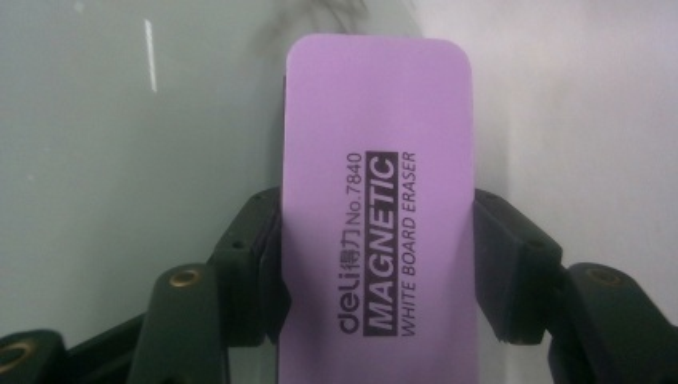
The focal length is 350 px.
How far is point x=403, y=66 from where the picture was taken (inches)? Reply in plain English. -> The camera sees point x=403, y=66 at a depth of 3.3 in.
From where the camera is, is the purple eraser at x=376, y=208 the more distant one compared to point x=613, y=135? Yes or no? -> No
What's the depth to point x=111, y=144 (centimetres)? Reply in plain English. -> In camera coordinates, point x=111, y=144 has a depth of 10.0 cm.
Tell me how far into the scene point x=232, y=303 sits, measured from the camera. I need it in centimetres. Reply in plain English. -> In camera coordinates, point x=232, y=303 has a depth of 6.6 cm.
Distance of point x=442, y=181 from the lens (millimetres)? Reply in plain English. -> Measured from the camera, point x=442, y=181 is 81 mm away.
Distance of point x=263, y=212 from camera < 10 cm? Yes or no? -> Yes
